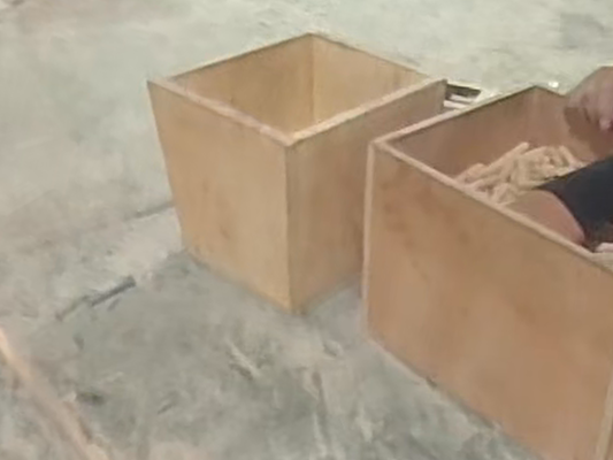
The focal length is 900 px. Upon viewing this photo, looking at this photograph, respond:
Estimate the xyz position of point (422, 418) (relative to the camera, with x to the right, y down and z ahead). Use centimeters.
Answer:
(11.8, 19.2, 90.9)

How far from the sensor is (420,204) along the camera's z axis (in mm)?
867

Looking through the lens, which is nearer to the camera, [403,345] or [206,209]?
[403,345]

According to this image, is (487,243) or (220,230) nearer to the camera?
(487,243)

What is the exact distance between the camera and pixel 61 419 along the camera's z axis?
904 millimetres

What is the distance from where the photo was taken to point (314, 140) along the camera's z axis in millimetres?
923

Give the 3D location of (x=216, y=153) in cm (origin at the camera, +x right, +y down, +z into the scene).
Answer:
(-9.8, -8.5, 101.0)

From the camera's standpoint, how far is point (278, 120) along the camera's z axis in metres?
1.19

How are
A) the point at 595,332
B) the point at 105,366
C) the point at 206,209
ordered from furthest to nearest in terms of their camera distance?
the point at 206,209, the point at 105,366, the point at 595,332

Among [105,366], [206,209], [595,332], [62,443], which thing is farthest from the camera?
[206,209]

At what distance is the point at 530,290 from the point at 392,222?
0.607 feet

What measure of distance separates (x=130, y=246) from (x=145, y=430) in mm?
350

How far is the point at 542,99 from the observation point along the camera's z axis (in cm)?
101.4

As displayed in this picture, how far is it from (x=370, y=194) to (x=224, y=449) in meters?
0.29

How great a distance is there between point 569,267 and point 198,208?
49.6cm

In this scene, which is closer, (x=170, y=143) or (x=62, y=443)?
(x=62, y=443)

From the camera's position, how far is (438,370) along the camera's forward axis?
93.0cm

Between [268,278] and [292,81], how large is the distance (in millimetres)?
287

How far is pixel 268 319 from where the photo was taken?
1.03 meters

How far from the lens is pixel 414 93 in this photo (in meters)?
1.01

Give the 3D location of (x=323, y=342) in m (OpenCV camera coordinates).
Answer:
(0.019, 0.125, 1.008)

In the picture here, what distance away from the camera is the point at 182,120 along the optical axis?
1028 millimetres

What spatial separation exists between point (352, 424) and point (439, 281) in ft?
0.56
